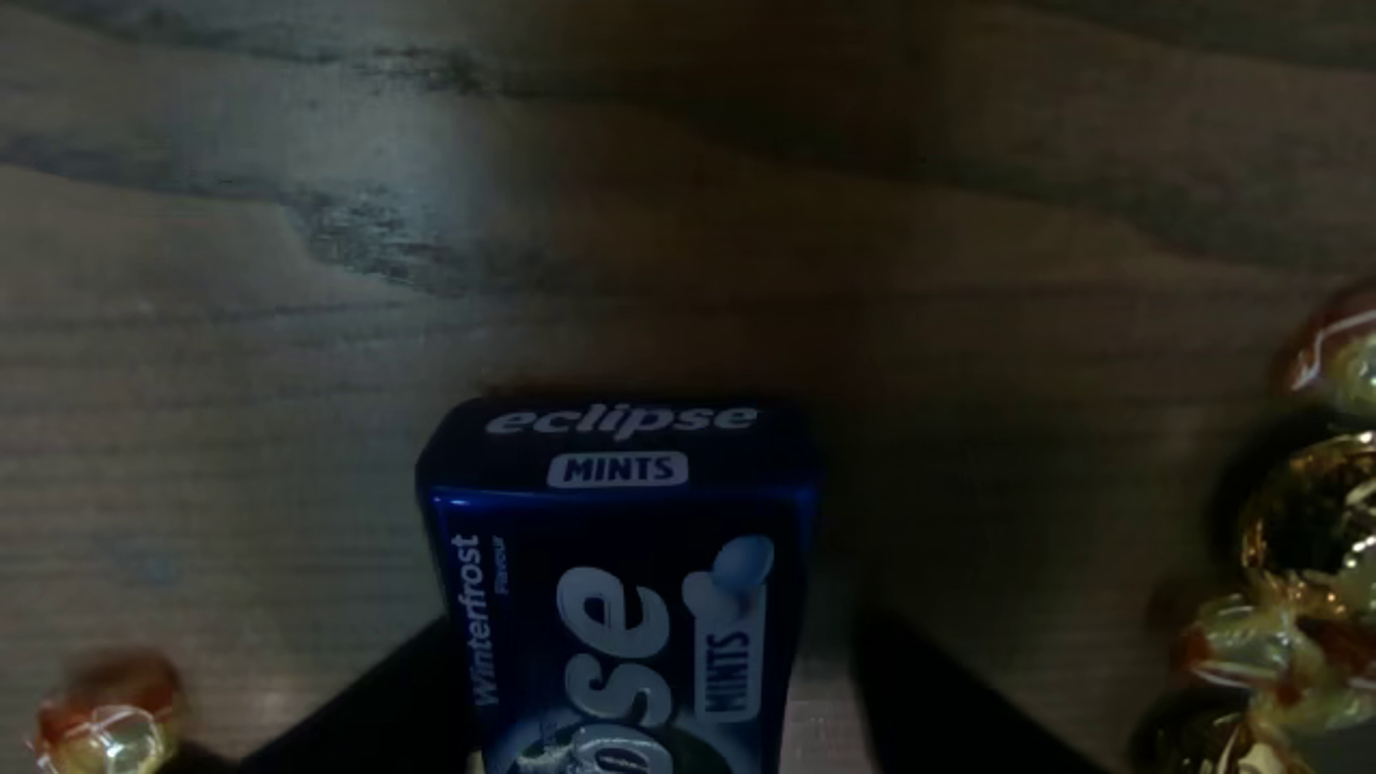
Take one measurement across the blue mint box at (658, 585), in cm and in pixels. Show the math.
Actual span ≈ 3.5 cm
Endpoints: (443, 585), (803, 585)
Span in the image = 803 - 443 = 360 px
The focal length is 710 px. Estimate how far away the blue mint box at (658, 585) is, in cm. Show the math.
Depth = focal length * actual span / span in the image = 710 * 3.5 / 360 = 6.9 cm
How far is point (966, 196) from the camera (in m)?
0.077
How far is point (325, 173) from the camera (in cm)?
7.5
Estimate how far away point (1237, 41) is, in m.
0.072
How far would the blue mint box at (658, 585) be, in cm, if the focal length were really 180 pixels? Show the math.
Depth = focal length * actual span / span in the image = 180 * 3.5 / 360 = 1.8 cm
